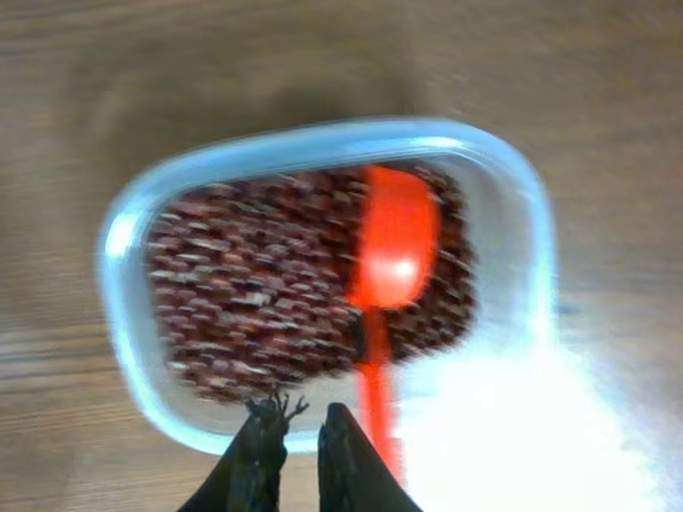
remaining fingertip advance to the scoop in centimeters? Roughly is fine. Digits only.
=> 9
What's the horizontal offset of the scoop from the tool tip in this view in centimeters? Roughly is fine. Digits only. Count right as positive.
=> 4
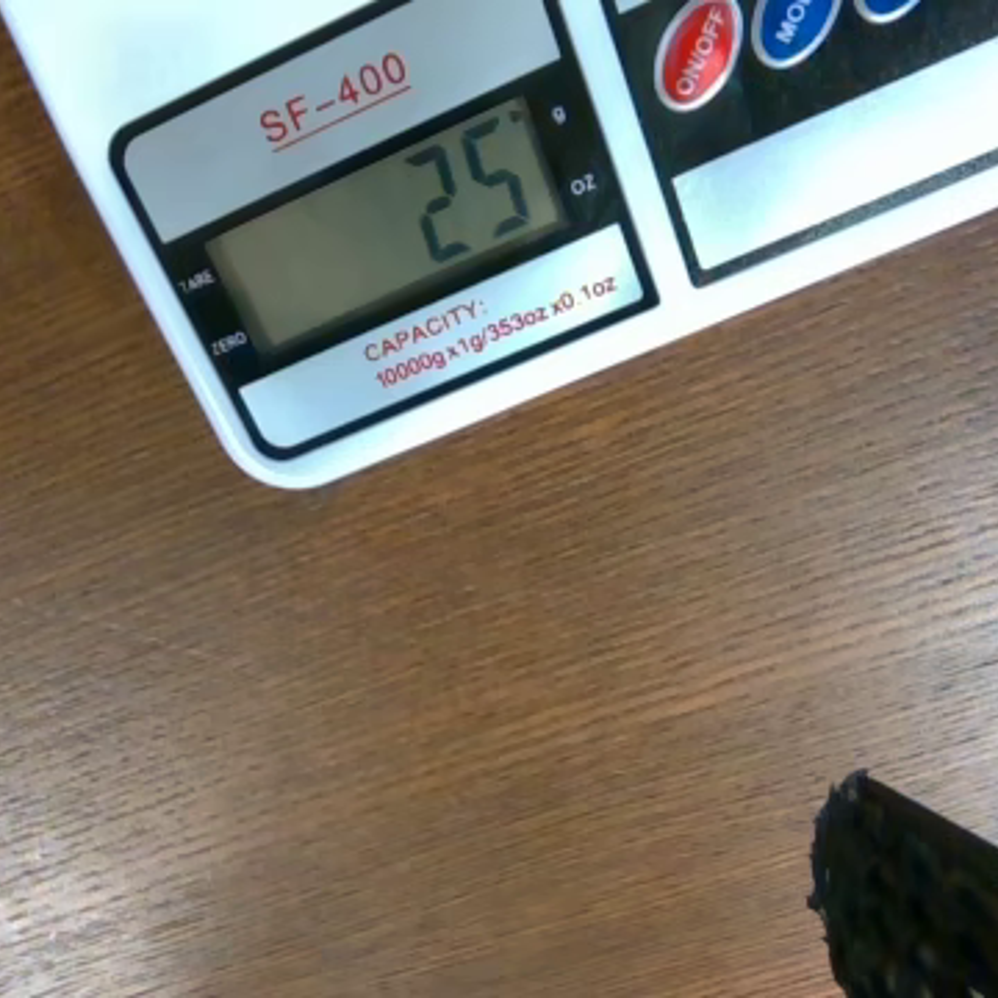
remaining fingertip advance to the scale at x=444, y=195 in centimeters? Roughly is fine. Digits only.
=> 7
